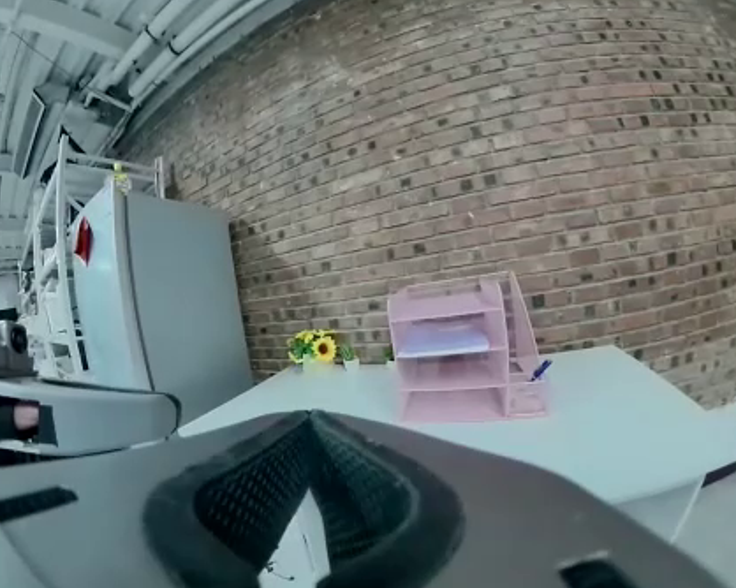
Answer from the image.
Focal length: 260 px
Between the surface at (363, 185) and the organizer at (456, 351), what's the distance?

about 68.3 cm

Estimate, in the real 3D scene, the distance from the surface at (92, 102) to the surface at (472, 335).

about 243.2 cm

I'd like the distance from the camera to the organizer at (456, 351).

about 53.1 cm

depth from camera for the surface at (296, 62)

about 94.1 cm

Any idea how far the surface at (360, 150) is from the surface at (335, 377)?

about 83.6 cm

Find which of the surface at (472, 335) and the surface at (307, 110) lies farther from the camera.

the surface at (307, 110)

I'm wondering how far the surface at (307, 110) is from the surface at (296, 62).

about 28.2 cm

